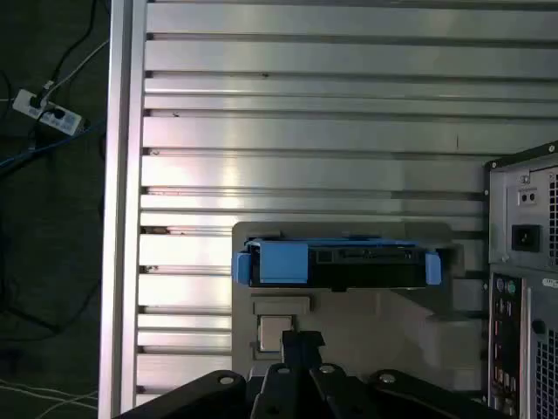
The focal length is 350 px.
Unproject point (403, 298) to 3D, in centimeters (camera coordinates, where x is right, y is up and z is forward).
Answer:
(12.2, -8.2, 33.3)

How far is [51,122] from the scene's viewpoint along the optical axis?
117.5 centimetres

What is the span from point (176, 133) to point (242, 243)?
0.132 m

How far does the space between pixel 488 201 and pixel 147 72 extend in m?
0.378

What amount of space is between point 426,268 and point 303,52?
0.872 ft

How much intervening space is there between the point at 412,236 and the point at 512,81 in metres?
0.196

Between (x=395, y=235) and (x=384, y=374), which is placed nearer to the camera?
(x=384, y=374)

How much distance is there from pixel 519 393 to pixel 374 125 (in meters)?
0.273

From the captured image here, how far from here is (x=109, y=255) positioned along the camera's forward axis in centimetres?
34.7

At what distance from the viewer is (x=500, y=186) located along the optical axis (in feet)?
1.130

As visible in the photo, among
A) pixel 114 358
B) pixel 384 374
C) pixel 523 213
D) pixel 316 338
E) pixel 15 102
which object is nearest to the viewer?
pixel 384 374

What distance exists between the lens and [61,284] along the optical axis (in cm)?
117.4

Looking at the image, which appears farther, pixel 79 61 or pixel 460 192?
pixel 79 61

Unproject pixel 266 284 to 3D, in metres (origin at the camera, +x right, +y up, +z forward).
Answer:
(-0.006, -0.039, 0.191)

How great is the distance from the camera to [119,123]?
35.1 cm

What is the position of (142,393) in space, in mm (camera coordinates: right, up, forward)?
(-136, -182, 346)

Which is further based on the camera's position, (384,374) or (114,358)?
(114,358)

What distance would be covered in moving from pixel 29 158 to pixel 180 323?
1.173m

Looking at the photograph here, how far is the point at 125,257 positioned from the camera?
34.7 cm

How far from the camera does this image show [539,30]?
1.180 feet

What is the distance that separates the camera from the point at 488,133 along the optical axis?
14.01 inches

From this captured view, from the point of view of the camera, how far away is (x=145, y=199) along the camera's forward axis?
351 mm

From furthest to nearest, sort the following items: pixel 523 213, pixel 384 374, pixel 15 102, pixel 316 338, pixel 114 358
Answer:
pixel 15 102
pixel 114 358
pixel 523 213
pixel 316 338
pixel 384 374
